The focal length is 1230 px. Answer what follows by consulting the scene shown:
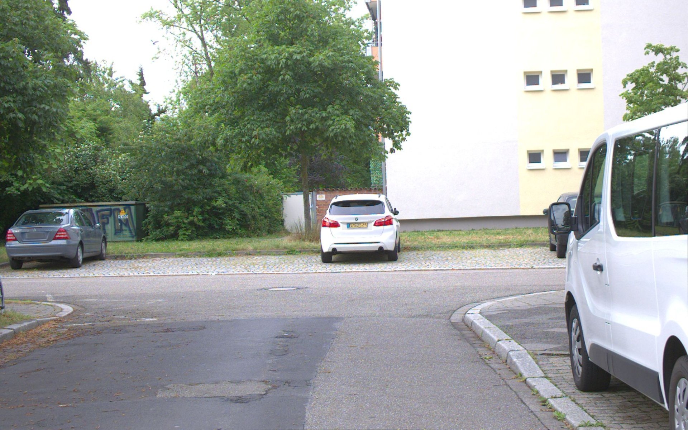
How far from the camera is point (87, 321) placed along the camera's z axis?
1662cm

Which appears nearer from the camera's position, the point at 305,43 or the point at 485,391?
the point at 485,391

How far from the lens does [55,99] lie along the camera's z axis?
30077 millimetres

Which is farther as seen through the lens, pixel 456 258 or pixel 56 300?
pixel 456 258

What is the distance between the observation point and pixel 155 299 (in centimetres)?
1950

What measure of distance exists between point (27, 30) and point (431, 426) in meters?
24.8

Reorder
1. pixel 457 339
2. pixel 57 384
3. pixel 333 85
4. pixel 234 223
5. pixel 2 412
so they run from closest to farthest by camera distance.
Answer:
1. pixel 2 412
2. pixel 57 384
3. pixel 457 339
4. pixel 333 85
5. pixel 234 223

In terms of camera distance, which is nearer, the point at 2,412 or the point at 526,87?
the point at 2,412

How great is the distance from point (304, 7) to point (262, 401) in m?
24.5

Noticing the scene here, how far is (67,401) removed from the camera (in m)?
9.90

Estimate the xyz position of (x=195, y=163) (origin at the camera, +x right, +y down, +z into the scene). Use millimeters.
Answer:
(-4862, -1551, 40966)

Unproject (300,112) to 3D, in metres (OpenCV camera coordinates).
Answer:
(-1.08, -2.57, 32.24)

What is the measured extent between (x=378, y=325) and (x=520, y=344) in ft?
10.0

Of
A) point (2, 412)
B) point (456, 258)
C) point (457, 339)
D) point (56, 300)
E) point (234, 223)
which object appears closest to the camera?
point (2, 412)

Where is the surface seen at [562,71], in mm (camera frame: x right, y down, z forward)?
(7800, -4880, 43343)

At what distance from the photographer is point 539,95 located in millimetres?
43399

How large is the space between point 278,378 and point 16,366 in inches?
134

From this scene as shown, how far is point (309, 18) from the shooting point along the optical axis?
32.6m

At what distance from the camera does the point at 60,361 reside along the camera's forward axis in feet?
40.9

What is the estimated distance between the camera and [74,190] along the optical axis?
143ft

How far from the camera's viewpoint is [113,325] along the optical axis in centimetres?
1586

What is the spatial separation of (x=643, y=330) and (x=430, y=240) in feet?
97.2

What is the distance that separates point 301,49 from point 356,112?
221 centimetres
